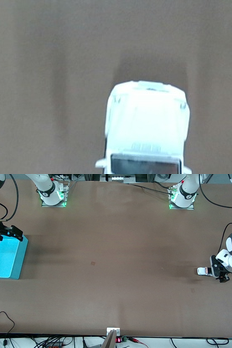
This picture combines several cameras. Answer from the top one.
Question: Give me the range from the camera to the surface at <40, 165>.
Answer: 22.3 centimeters

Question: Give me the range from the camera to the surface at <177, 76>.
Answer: 21.8 centimeters

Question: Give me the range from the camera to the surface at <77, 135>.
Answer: 22.2 centimeters

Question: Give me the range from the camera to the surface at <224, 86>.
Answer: 21.8 centimeters

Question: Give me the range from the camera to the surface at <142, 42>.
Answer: 21.6 centimeters

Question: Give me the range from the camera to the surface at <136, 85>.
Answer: 20.3 centimeters

